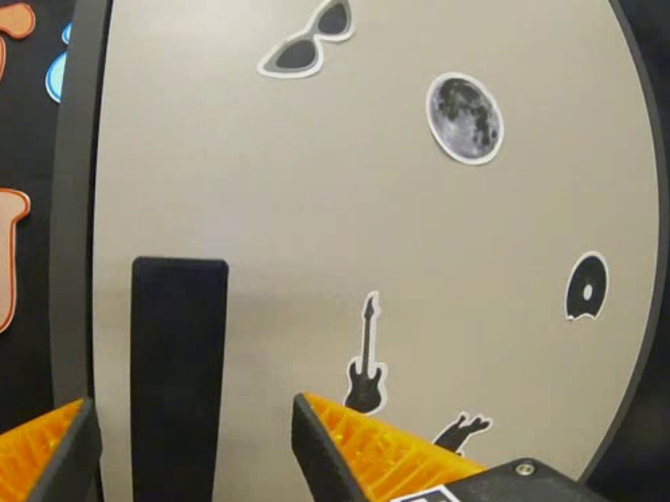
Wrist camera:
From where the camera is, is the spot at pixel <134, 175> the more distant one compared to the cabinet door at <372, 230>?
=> no
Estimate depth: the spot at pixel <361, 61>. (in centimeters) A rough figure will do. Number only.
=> 18
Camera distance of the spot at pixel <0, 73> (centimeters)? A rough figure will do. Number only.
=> 53
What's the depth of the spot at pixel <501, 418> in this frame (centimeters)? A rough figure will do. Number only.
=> 22
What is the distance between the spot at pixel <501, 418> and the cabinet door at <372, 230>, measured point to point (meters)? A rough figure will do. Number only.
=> 0.15
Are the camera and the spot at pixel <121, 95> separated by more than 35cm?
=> no
